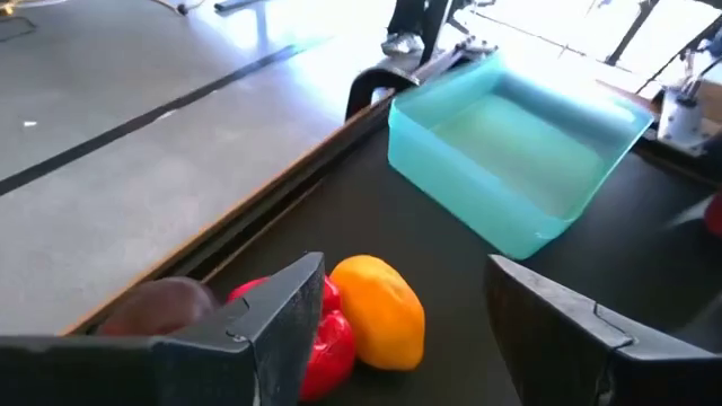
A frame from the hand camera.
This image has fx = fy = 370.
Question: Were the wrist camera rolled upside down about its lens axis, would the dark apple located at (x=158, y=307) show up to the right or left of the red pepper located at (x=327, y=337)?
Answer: Right.

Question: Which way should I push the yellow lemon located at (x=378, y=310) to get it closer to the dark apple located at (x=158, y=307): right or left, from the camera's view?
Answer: Left.

